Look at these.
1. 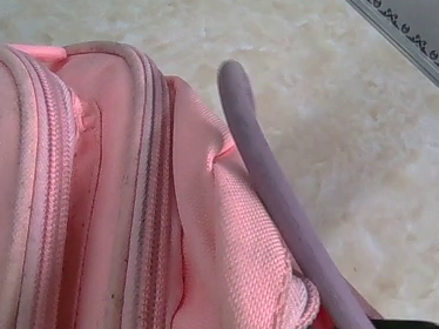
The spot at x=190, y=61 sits 56 cm from the camera.
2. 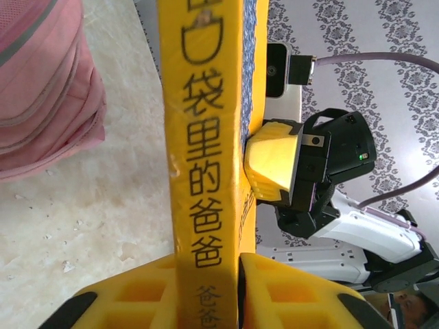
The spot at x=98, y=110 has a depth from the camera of 35 cm.
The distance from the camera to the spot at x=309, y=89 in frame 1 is 57 cm.
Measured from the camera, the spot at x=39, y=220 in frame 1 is 13 cm away.
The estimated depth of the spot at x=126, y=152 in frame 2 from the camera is 49 cm.
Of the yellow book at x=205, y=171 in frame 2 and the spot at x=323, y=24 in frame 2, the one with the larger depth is the spot at x=323, y=24 in frame 2.
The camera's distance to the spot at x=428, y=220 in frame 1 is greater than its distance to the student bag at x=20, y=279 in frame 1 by 38 cm.
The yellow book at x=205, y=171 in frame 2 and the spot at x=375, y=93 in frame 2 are 78 cm apart.
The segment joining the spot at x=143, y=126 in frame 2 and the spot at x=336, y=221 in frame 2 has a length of 42 cm.
